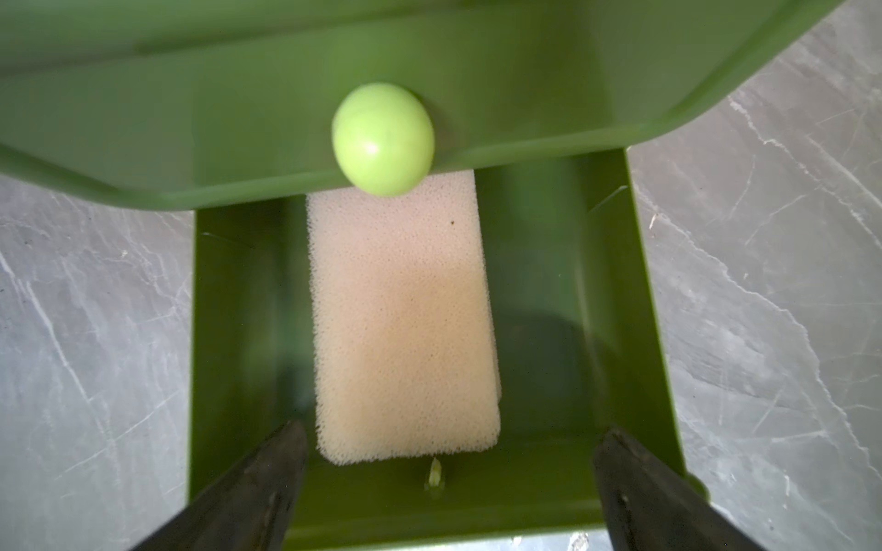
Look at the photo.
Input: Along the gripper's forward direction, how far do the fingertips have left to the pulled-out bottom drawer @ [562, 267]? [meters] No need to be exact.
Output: About 0.10 meters, forward only.
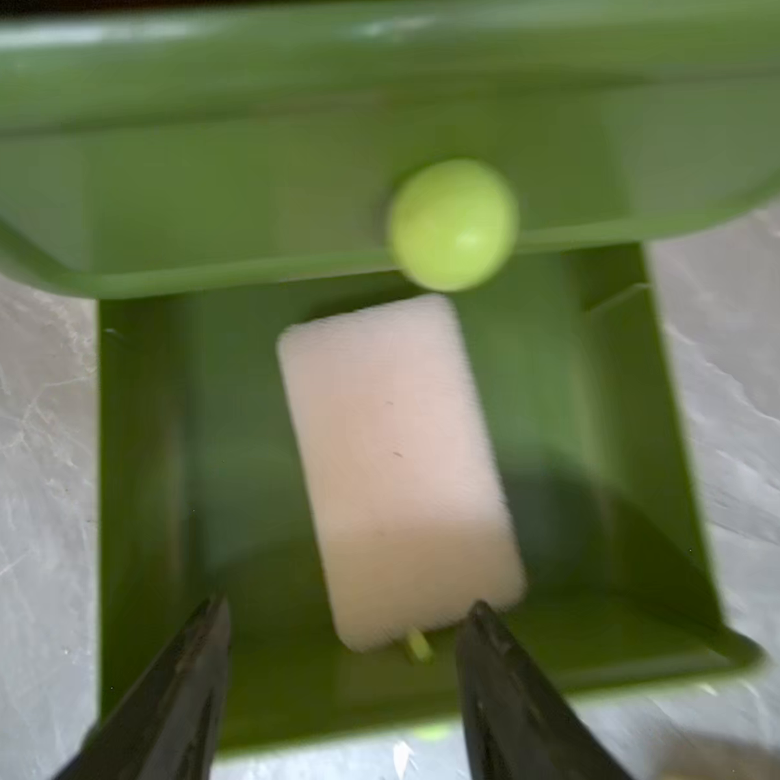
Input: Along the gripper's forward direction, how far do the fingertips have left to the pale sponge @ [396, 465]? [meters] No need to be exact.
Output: About 0.07 meters, forward only.
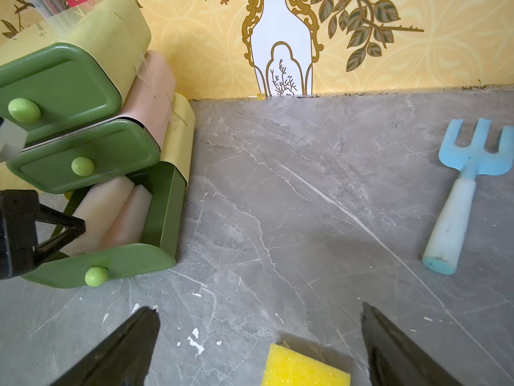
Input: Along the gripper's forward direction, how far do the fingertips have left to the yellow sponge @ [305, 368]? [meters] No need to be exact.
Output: About 0.04 meters, forward only.
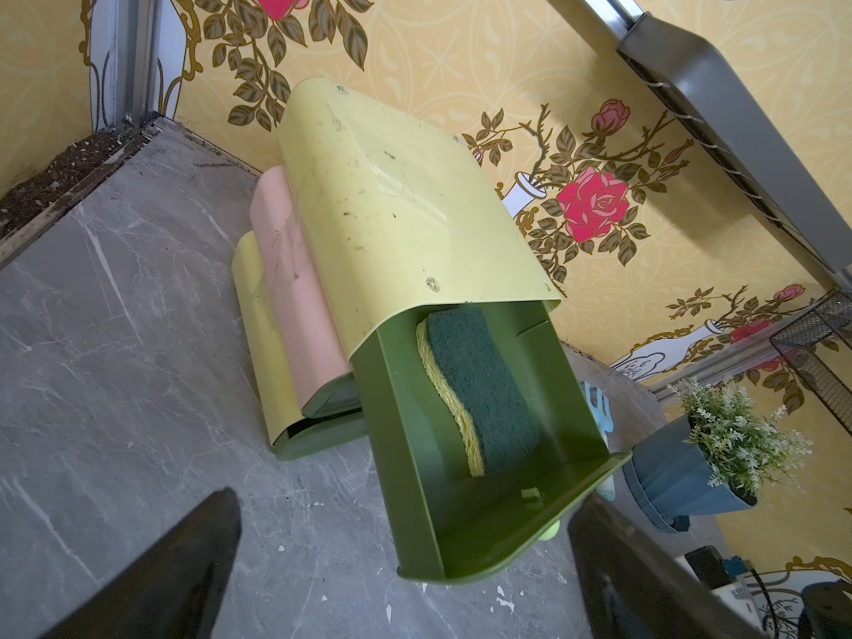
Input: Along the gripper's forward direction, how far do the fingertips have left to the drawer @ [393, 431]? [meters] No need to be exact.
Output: About 0.08 meters, forward only.
